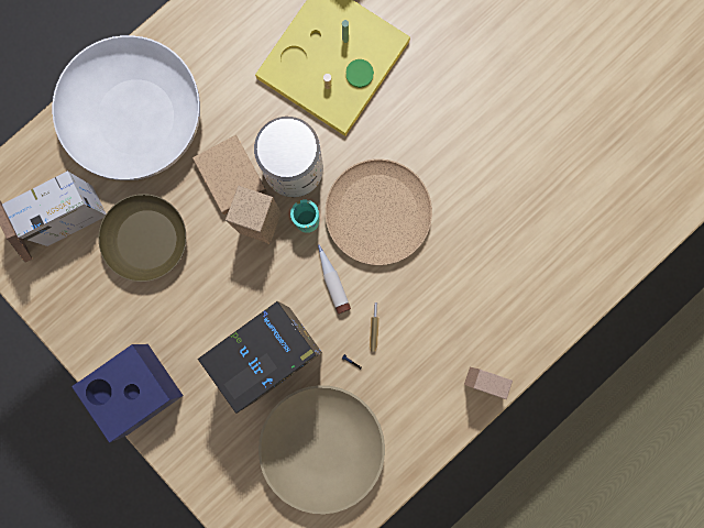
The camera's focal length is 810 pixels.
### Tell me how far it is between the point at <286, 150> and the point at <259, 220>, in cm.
8.5

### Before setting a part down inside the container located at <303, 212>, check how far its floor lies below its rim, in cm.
5.4

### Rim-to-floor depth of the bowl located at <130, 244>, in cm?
2.1

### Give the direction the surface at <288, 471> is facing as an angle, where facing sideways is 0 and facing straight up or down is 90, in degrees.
53

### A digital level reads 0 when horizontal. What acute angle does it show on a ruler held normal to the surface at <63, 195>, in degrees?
90

